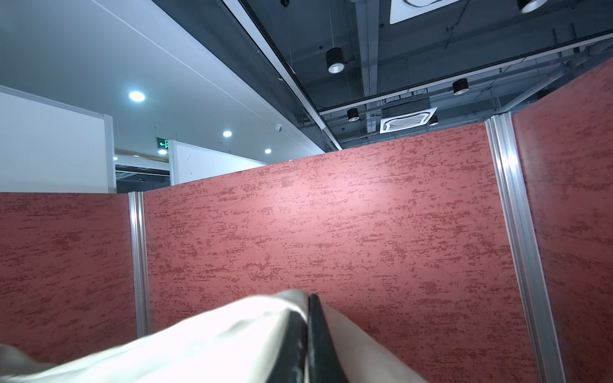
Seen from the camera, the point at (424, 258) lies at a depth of 55 cm.
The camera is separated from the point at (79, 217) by 72 cm.
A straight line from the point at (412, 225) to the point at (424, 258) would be 8 cm long.
